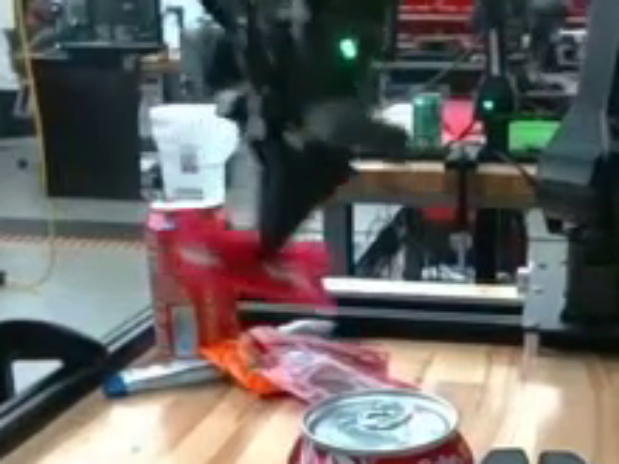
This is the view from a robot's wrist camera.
does point 161,234 exceed 1500 mm in distance from the camera
(yes/no)
Answer: no
In terms of distance from the camera, by what margin does point 71,77 exceed point 395,406 (millimetres)?
Answer: 5515 mm
In terms of distance from the camera, does point 85,172 exceed point 212,223? (yes/no)
Answer: yes
Which is farther away in this picture, point 406,411 or point 226,206?
Answer: point 226,206
how far away is point 406,411 from point 226,206
Report lengths in millimetres.
Answer: 426 mm
